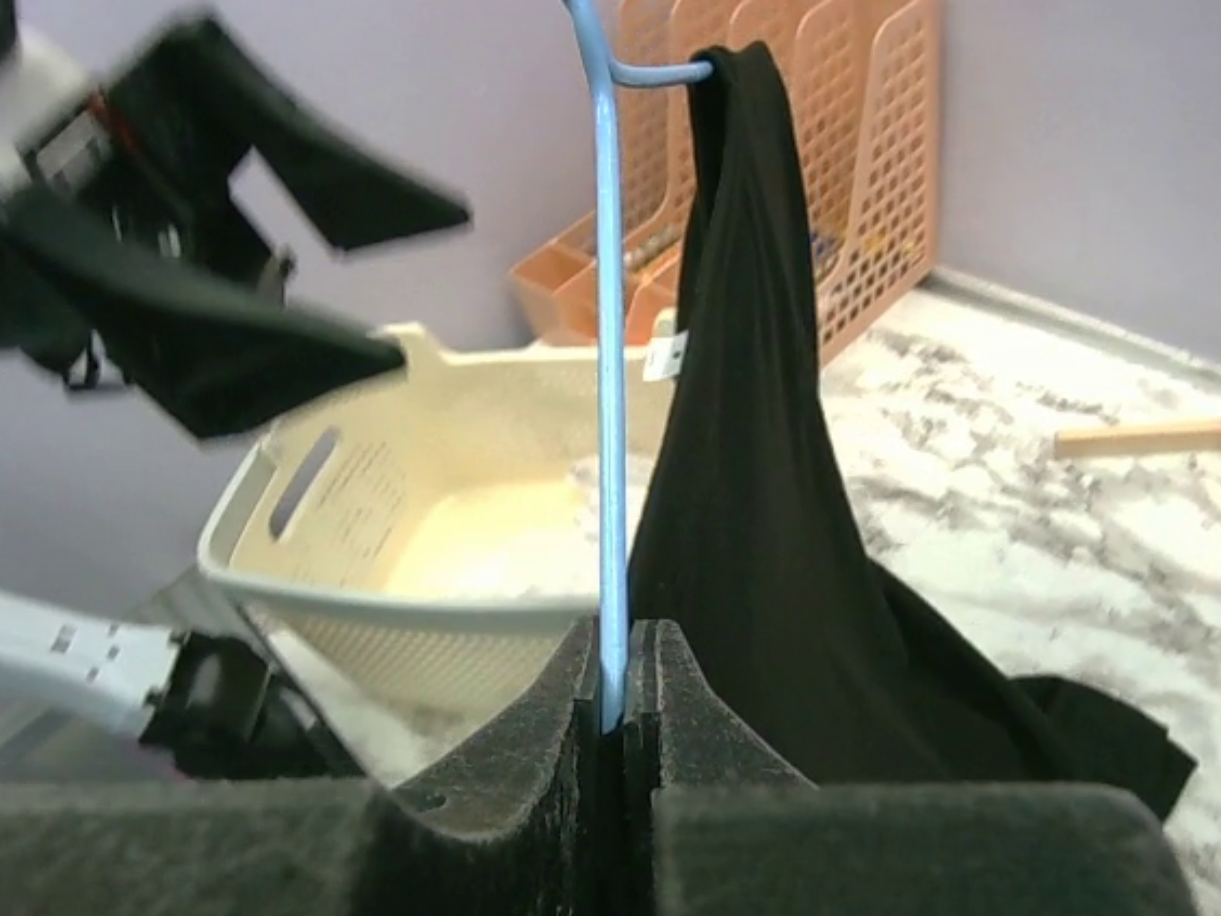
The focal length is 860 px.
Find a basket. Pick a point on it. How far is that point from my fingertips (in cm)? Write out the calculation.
Where the fingertips would meet: at (625, 628), depth: about 14.9 cm
Basket: at (317, 540), depth: about 70.8 cm
Ahead = object depth - fingertip depth = 70.8 - 14.9 = 55.9 cm
Right of the fingertips: about -28.2 cm
Down from the fingertips: about -0.4 cm
Straight-line distance = sqrt(ahead^2 + right^2 + down^2) = sqrt(55.9^2 + (-28.2)^2 + (-0.4)^2) = 62.6 cm
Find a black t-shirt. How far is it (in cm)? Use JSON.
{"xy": [758, 551], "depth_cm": 20.5}
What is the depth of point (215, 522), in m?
0.60
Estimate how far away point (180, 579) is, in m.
0.86
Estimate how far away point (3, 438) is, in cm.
70.1
